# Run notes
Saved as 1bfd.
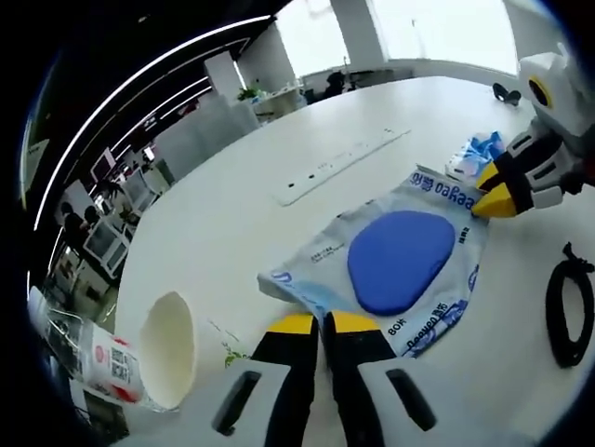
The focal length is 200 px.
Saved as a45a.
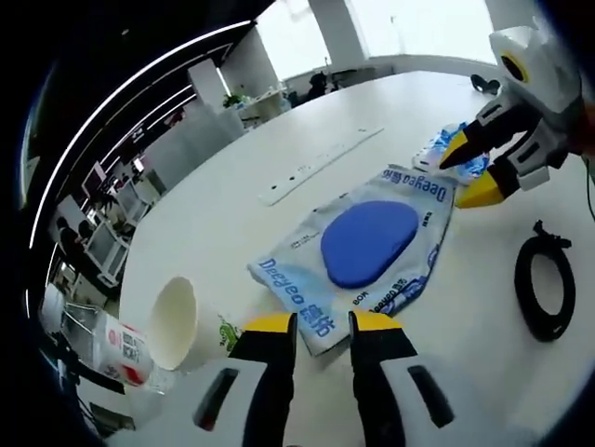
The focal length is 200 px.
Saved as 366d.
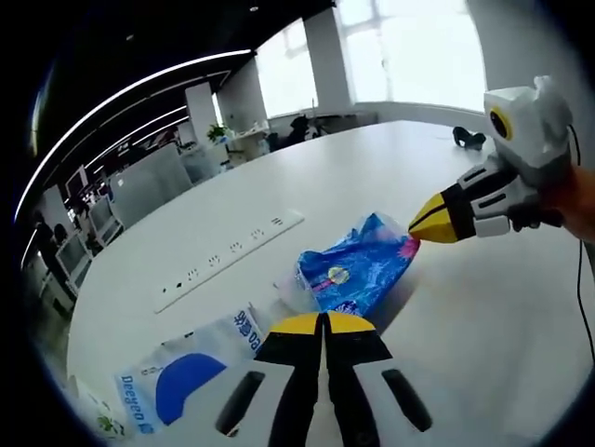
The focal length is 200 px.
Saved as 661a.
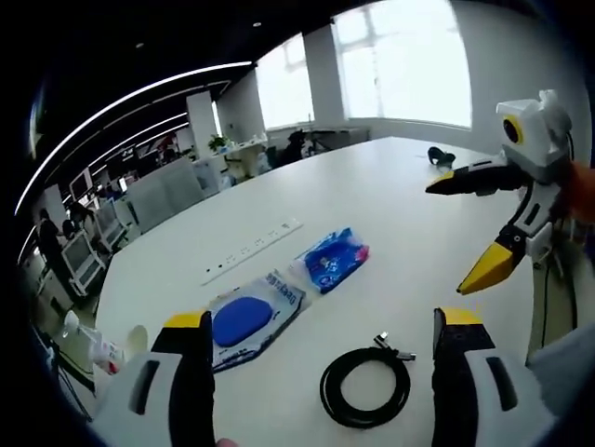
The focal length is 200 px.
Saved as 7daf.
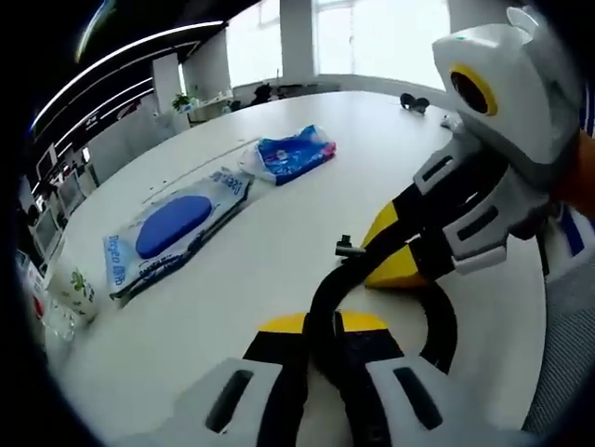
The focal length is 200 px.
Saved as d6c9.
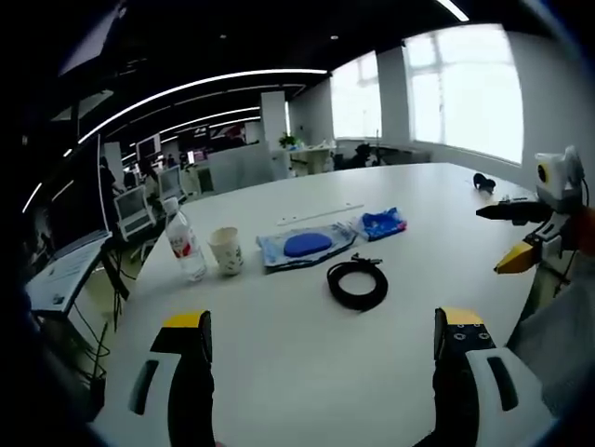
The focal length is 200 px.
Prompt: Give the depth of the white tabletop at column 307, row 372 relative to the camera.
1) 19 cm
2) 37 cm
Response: 1

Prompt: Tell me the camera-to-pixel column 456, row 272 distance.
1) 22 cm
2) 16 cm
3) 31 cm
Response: 3

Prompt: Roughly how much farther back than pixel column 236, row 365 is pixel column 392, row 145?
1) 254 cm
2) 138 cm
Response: 1

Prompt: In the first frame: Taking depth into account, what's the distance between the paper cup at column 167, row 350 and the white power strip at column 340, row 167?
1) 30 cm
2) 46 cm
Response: 1

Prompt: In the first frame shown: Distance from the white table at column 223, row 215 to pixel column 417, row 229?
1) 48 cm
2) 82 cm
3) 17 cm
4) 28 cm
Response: 4

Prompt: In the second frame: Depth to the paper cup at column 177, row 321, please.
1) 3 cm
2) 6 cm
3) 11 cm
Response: 3

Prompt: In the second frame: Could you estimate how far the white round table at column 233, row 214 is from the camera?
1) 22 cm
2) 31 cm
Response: 2

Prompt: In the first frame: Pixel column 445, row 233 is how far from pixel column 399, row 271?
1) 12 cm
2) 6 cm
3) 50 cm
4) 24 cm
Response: 2

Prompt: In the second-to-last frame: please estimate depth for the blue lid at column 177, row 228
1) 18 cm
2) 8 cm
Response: 1

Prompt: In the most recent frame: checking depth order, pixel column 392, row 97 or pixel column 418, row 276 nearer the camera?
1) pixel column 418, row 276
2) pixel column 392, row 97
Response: 1

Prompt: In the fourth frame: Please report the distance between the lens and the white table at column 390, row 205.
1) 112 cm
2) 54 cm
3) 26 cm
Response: 2

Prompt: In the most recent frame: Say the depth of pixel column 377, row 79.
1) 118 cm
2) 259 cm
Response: 2

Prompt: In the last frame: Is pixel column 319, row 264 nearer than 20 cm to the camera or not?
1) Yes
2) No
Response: 2

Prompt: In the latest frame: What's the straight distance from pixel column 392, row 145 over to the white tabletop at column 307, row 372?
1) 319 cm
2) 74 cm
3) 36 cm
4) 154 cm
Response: 1

